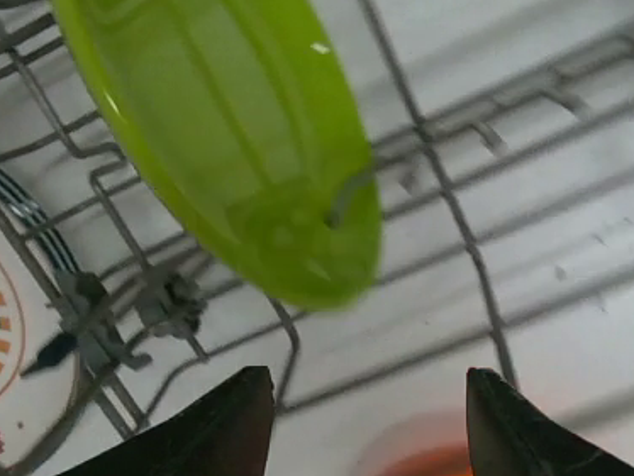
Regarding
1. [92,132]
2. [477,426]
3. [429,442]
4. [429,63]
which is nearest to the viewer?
[477,426]

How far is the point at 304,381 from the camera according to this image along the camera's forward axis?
1.142ft

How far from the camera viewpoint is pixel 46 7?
1.003 feet

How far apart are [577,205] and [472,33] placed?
3.61 inches

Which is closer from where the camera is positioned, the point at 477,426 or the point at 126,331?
the point at 477,426

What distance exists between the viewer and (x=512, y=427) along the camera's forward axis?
0.097 meters

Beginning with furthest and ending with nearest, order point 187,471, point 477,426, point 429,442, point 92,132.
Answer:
point 429,442
point 92,132
point 477,426
point 187,471

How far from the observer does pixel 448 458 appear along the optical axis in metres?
0.352

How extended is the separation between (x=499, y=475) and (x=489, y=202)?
222 millimetres

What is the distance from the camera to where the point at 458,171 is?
30.4cm

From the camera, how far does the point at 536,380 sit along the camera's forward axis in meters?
0.332

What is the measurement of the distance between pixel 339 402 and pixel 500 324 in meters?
0.095

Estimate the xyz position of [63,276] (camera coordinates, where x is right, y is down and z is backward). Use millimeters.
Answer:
(-114, 18, -312)

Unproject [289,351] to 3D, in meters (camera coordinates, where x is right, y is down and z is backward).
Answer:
(-0.014, 0.059, -0.343)

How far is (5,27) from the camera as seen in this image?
310 millimetres

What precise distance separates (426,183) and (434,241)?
1.12 inches

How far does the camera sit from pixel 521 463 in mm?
83

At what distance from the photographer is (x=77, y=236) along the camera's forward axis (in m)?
0.330

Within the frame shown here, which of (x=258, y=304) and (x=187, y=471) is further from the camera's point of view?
(x=258, y=304)

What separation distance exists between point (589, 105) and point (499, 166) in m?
0.047

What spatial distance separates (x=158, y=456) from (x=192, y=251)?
242mm

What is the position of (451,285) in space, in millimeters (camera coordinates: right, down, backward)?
(66, 23, -321)

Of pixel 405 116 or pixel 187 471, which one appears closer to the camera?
pixel 187 471
